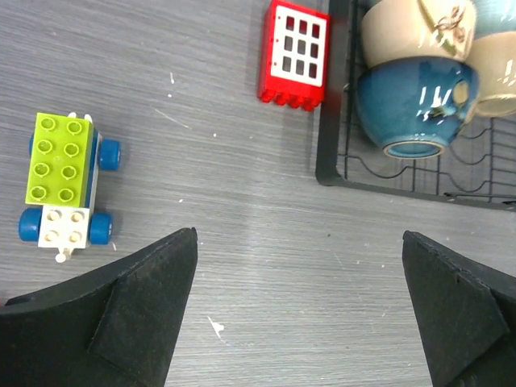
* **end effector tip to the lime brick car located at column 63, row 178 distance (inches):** 7.5
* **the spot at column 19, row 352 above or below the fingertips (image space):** below
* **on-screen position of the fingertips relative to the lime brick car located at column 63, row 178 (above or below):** below
